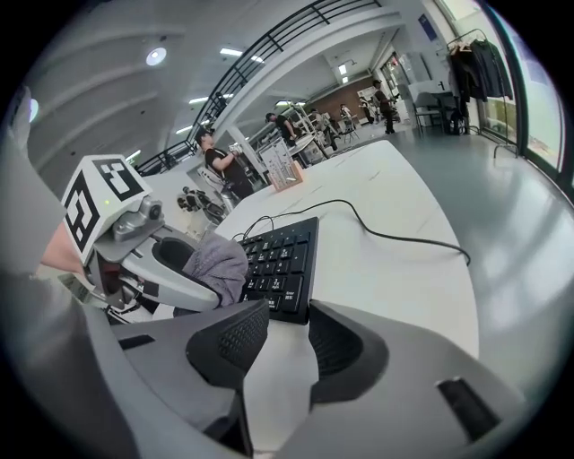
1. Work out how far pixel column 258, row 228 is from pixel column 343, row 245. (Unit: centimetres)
It comes to 21.6 centimetres.
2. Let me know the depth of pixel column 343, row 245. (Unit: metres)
Around 0.148 metres.
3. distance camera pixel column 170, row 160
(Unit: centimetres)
About 350.1 centimetres from the camera.
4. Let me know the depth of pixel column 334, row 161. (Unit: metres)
Roughly 0.371 metres from the viewpoint.
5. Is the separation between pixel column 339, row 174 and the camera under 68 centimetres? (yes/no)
yes
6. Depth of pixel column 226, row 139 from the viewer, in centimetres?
386.4 centimetres.
